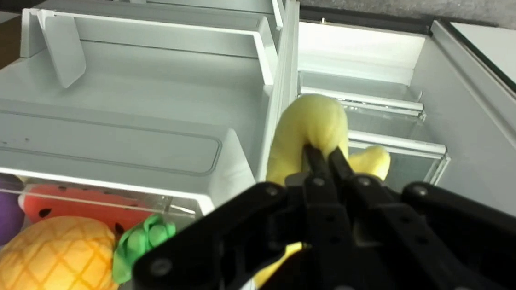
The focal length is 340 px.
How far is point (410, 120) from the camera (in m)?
1.160
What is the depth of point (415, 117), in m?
1.151
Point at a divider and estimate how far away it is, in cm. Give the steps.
Location: (59, 49)
Opposite edges: (54, 12), (75, 81)
Span in pixels = sqrt((75 - 54)**2 + (81 - 12)**2) = 72 px
Real span ~ 13.0 cm
Distance = focal length * real span / span in pixels = 340 * 13.0 / 72 = 61.4 cm
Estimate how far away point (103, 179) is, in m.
0.256
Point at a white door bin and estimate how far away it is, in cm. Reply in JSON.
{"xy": [163, 37], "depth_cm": 64.2}
